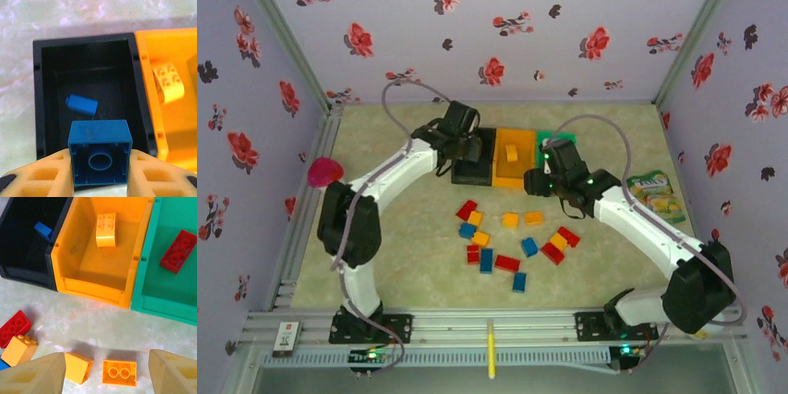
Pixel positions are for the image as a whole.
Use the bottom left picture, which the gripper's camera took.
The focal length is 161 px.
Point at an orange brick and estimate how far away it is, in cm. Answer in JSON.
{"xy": [119, 372], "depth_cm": 22.5}
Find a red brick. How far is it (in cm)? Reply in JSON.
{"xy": [179, 251], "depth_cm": 25.0}
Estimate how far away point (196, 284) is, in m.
0.250
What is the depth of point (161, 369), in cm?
7.3
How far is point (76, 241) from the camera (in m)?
0.262
